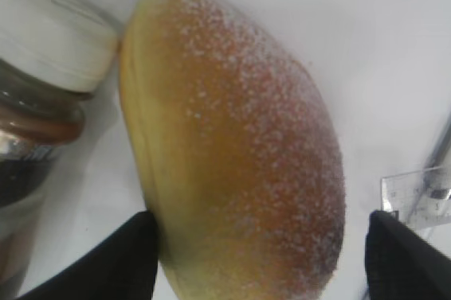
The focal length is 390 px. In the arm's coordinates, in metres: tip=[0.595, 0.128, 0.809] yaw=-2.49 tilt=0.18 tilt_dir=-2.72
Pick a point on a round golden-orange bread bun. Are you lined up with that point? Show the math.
Round golden-orange bread bun: pixel (240, 165)
Where the gripper would land: (262, 239)
Offset right in the picture ≈ -0.008 m
Offset up in the picture ≈ 0.031 m
Picture right, in the arm's axes = (cos(yaw), sin(yaw)) = (cos(-2.49), sin(-2.49)) = (-0.795, -0.606)
Picture up, in the arm's axes = (-sin(yaw), cos(yaw)) = (0.606, -0.795)
Move = offset right × picture right + offset up × picture up = -0.008 × (-0.795, -0.606) + 0.031 × (0.606, -0.795) = (0.025, -0.020) m
Goal = tip + move = (0.595, 0.128) + (0.025, -0.020) = (0.620, 0.108) m
Distance to move = √(0.025² + (-0.020)²) = 0.032 m
Lined up (within 0.02 m)? 0.032 ≥ 0.02, so no
